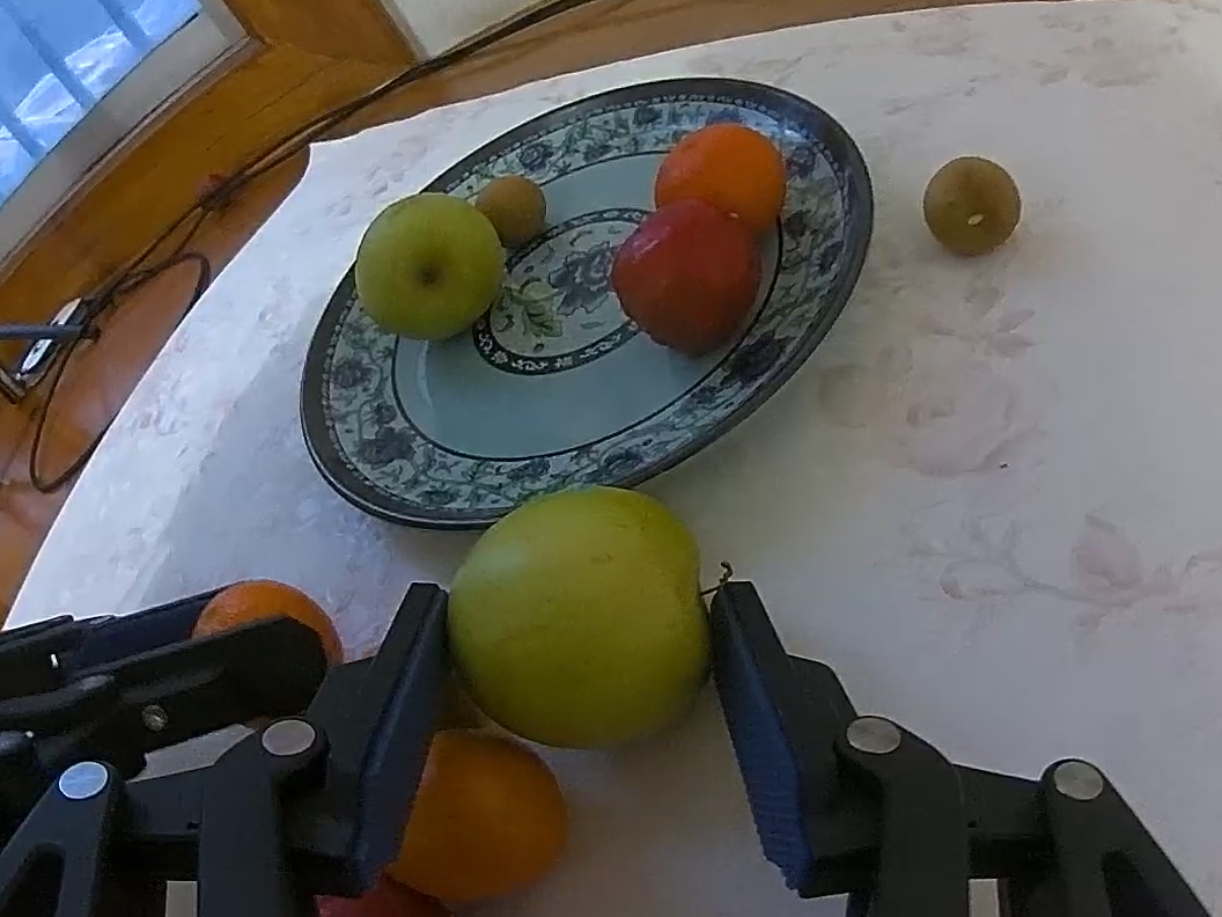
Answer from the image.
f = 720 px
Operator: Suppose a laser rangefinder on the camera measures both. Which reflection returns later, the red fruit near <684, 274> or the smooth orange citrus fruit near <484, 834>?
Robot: the red fruit
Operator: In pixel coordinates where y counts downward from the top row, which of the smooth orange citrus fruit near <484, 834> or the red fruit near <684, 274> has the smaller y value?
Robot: the red fruit
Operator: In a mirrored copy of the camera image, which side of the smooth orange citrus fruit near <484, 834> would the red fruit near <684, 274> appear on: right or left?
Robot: left
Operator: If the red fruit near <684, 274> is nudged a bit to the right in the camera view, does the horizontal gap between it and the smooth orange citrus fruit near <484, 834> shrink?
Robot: no
